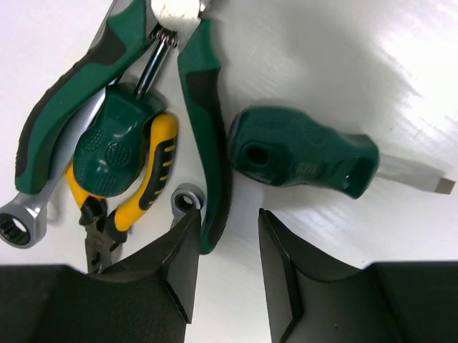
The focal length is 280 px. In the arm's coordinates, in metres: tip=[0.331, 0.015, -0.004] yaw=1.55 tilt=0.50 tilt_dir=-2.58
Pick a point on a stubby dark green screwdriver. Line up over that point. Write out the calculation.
Stubby dark green screwdriver: pixel (300, 156)
Going straight down, the gripper lands at: (228, 215)
Offset right in the picture ≈ 0.034 m
Offset up in the picture ≈ 0.045 m
Picture right, in the arm's axes = (cos(yaw), sin(yaw)) = (cos(1.55), sin(1.55)) = (0.021, 1.000)
Picture up, in the arm's axes = (-sin(yaw), cos(yaw)) = (-1.000, 0.021)
Move = offset right × picture right + offset up × picture up = 0.034 × (0.021, 1.000) + 0.045 × (-1.000, 0.021) = (-0.044, 0.035) m
New position = tip + move = (0.331, 0.015) + (-0.044, 0.035) = (0.287, 0.050) m
Length of the move = √((-0.044)² + 0.035²) = 0.056 m
Lined up before the move (within 0.02 m)? 0.056 ≥ 0.02, so no
